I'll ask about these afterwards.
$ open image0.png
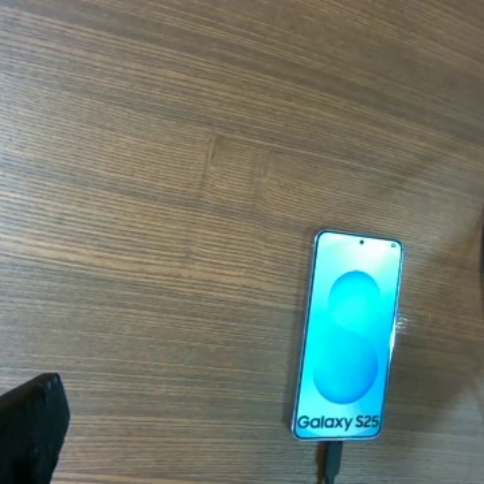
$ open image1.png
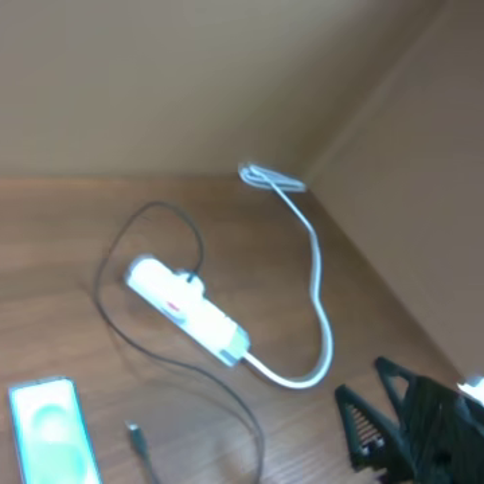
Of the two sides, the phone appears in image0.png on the right.
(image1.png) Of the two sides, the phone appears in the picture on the left.
